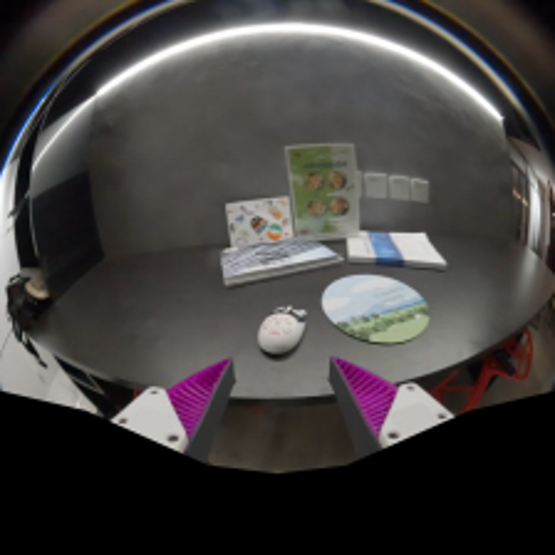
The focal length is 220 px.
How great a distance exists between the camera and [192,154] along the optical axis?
640 mm

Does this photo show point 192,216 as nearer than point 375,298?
No

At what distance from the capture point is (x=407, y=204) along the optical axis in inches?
27.52

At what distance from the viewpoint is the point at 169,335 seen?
1.148ft

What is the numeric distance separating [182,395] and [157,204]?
827 mm

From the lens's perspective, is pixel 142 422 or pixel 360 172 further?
pixel 360 172

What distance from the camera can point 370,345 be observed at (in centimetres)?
29.7

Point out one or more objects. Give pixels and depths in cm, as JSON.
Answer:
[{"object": "striped book", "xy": [397, 249], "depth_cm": 57.2}, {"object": "dark table", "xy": [149, 310], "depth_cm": 42.3}, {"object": "round green-and-white mouse mat", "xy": [377, 308], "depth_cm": 37.2}, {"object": "flat booklet", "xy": [278, 261], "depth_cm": 56.8}, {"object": "small grey-white mouse", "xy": [281, 330], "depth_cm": 30.2}]

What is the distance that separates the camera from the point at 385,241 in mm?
627

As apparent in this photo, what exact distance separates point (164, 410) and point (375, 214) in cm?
82.6

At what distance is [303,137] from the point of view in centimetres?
61.4

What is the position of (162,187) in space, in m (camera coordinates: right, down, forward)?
(-0.441, -0.342, 0.690)

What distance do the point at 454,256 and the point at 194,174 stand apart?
0.962m

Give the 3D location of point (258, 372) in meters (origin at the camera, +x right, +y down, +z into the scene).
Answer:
(-0.026, 0.131, 0.275)

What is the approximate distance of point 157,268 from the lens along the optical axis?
638 mm

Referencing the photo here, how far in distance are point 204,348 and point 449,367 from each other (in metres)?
0.390

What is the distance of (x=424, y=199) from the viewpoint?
2.223 ft

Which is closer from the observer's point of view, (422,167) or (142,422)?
(142,422)
